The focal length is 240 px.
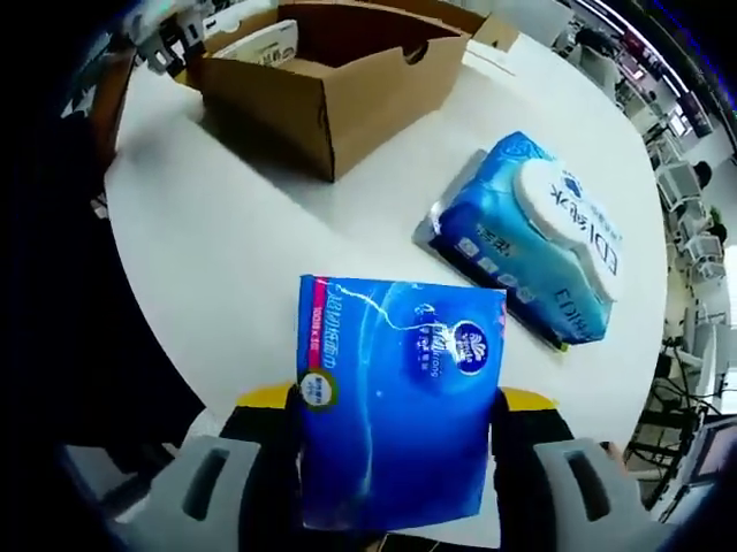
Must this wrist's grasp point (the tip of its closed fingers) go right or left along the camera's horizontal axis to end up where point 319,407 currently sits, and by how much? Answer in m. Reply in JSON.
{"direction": "left", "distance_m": 0.037}

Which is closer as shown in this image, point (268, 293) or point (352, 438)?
point (352, 438)

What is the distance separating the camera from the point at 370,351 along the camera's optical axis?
0.286ft

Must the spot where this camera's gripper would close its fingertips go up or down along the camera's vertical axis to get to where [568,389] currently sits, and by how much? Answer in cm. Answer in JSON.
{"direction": "down", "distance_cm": 4.2}

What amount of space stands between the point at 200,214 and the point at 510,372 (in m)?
0.28

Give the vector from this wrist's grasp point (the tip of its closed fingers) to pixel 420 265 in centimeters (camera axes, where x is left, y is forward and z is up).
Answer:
(-1.3, 3.8, 6.7)

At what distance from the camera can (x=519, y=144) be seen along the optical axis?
13.1cm

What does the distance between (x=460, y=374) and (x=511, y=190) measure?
0.10 metres

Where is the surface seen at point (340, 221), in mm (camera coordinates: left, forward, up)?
(32, 167, 43)

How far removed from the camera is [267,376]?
0.463 feet

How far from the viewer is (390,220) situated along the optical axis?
170 mm

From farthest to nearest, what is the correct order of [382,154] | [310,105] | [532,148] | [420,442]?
[382,154] > [532,148] > [310,105] > [420,442]

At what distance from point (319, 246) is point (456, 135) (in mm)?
166

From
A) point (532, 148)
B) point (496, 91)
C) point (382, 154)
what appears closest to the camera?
point (532, 148)

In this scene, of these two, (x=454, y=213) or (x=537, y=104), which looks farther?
(x=537, y=104)

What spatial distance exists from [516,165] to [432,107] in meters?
0.12

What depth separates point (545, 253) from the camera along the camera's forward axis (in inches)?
4.50

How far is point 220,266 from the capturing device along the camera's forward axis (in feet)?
0.50

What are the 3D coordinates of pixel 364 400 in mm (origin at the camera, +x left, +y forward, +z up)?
(8, 83, -45)

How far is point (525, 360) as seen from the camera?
158 millimetres

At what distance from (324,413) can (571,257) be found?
150 mm

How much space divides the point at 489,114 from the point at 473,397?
282 millimetres

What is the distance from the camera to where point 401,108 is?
0.510 feet

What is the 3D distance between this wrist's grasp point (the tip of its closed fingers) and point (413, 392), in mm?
45

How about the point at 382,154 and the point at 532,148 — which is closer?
the point at 532,148

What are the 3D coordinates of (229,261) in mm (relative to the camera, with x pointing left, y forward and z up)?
(116, 154, 15)

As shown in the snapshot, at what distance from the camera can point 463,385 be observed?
0.09 m
